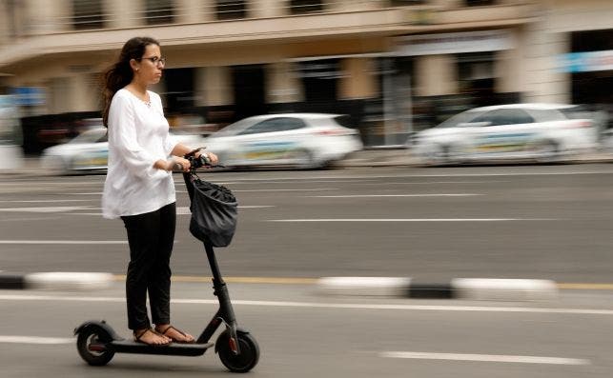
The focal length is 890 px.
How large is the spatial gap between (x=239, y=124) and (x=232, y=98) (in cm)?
852

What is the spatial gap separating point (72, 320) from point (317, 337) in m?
1.78

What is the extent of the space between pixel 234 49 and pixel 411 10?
640cm

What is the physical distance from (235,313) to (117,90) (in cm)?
204

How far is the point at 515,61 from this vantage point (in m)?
26.9

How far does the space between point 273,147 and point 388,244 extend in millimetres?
12143

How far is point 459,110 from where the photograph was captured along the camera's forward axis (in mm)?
25688

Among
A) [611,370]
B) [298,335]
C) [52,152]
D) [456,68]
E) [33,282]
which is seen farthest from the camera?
[456,68]

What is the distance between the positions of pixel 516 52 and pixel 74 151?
43.8ft

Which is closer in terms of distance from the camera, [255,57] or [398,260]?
[398,260]

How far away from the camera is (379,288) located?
6.41m

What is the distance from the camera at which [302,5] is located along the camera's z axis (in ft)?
93.6

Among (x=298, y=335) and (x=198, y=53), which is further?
(x=198, y=53)

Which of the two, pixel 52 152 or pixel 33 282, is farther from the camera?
pixel 52 152

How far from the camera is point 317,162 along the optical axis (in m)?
20.6

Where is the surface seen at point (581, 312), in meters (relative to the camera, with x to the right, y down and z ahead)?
(1.77, 0.80, 5.74)

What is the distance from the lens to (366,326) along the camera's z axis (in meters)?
5.57

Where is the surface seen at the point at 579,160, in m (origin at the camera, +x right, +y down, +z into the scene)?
(5.90, -0.62, 19.27)

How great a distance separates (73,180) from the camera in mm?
20922

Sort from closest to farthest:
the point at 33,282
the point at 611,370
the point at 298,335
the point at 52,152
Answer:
the point at 611,370, the point at 298,335, the point at 33,282, the point at 52,152

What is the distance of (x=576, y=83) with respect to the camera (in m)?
25.9

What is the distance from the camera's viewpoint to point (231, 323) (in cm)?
452

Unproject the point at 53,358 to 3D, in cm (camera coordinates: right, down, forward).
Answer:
(-144, 97, 508)
